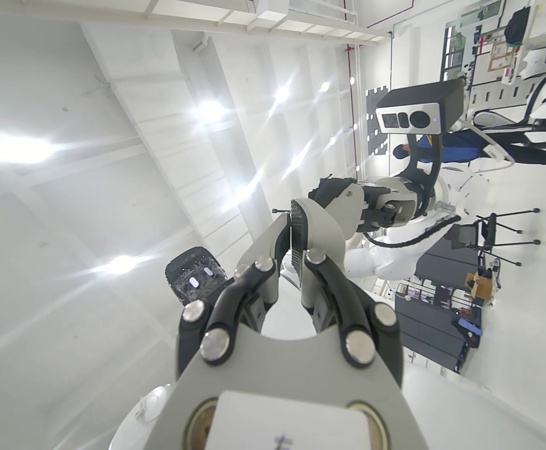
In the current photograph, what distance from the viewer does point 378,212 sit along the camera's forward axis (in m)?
0.19

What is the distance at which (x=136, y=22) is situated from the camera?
8.814 ft

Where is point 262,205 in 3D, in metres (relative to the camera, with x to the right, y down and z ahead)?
(-0.669, -0.120, 4.801)

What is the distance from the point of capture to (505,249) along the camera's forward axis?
2.87m

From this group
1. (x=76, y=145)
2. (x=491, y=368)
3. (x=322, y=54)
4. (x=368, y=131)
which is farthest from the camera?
(x=368, y=131)

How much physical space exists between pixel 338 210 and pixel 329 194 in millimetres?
18

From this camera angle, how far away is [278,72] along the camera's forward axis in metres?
4.36

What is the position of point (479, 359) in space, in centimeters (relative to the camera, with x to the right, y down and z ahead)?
(341.7, 269.0, 341.4)

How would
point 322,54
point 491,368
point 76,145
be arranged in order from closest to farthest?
point 76,145 → point 491,368 → point 322,54

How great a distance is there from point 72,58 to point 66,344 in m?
4.06

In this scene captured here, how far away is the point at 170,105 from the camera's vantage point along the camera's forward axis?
310.5 cm

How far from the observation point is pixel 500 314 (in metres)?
2.98

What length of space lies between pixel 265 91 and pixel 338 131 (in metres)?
2.73

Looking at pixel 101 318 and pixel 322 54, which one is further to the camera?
pixel 322 54

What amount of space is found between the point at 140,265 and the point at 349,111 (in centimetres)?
674.8

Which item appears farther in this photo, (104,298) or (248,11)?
(248,11)

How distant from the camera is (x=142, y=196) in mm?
3184

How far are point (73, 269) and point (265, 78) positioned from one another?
15.740ft

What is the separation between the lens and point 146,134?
9.798 feet

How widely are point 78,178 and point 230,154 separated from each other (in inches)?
91.91

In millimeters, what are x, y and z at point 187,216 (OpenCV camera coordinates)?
(-1962, 112, 3620)

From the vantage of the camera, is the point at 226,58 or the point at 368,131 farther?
the point at 368,131

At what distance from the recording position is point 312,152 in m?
5.46
